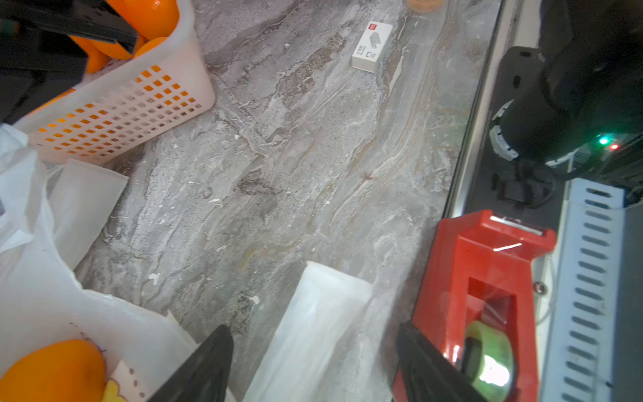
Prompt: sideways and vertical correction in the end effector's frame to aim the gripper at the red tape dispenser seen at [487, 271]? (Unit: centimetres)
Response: right by 12.2 cm / down by 2.3 cm

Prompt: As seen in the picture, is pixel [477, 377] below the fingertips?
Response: yes

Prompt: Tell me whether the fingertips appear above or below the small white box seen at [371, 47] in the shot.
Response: below

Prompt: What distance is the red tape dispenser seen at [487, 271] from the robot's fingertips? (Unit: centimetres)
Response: 13.8 cm

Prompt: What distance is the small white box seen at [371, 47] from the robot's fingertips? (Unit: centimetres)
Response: 29.8 cm

